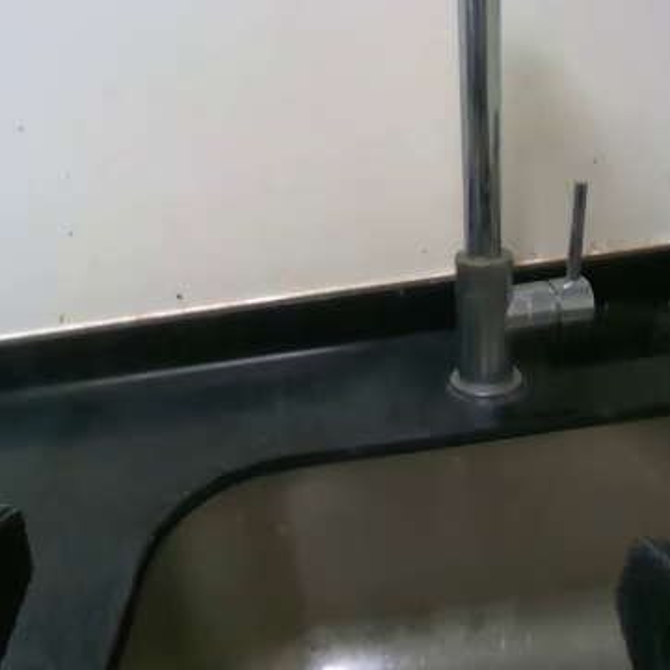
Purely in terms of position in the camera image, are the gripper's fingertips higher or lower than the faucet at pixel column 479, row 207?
lower

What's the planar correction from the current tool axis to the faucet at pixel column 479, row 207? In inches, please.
right 3.6; down 1.2

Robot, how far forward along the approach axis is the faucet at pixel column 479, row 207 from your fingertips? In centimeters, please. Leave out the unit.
30.6

